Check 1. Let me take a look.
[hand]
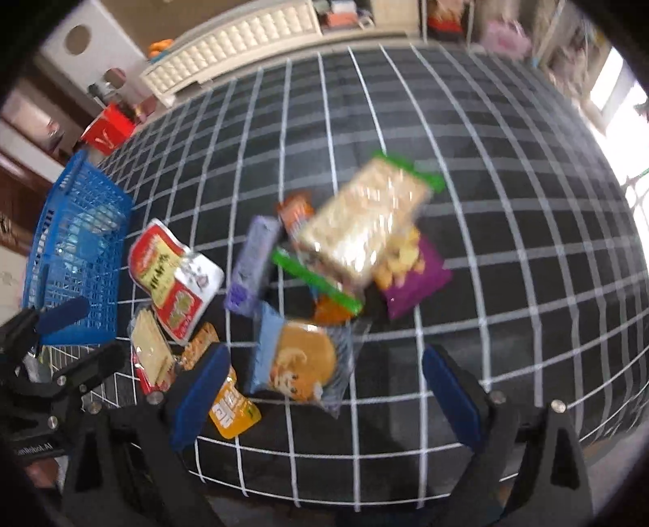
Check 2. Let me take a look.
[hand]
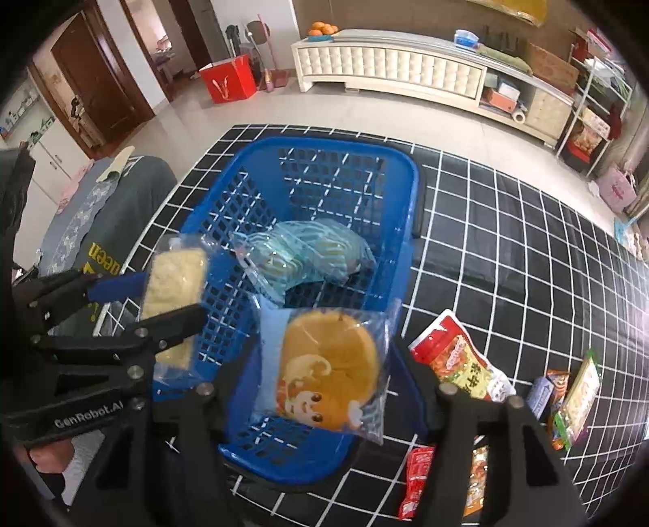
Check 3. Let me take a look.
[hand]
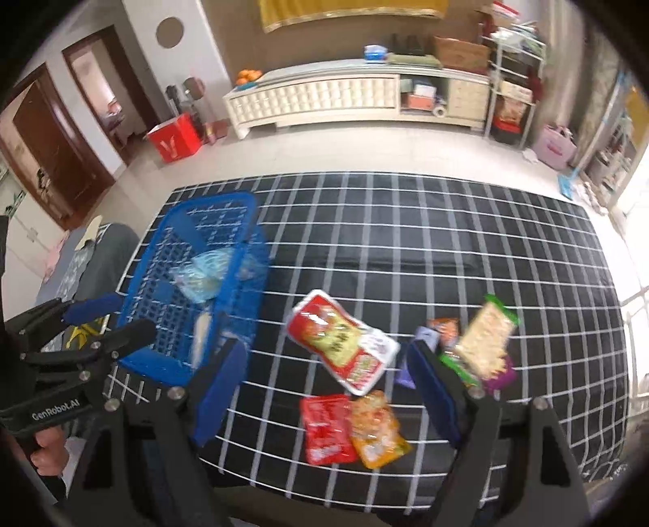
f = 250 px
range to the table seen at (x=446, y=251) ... 0.360 m
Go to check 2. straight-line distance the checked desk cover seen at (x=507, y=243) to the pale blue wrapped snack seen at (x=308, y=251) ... 0.268 m
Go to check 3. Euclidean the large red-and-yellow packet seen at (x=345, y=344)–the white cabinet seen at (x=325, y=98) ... 1.517 m
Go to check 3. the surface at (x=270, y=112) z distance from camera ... 1.374 m
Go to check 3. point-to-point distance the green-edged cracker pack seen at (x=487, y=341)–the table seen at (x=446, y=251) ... 0.158 m
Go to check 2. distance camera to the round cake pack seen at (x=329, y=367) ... 0.095 m
